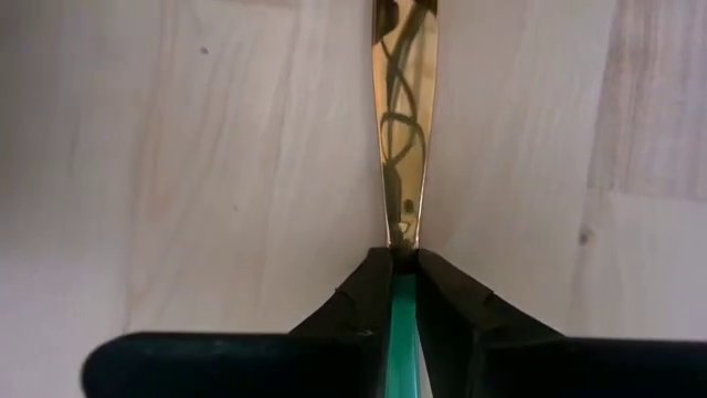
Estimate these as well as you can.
From where the picture was taken, the spot at pixel (242, 312) is about 4.1 inches away.
The spot at pixel (634, 73) has a depth from the camera of 3.9 inches.
The depth of the spot at pixel (171, 158) is 4.2 inches.
Taking depth into account, the spot at pixel (625, 117) and the spot at pixel (171, 158) are 5.1 inches apart.
The spot at pixel (178, 165) sits 4.2 inches from the camera.
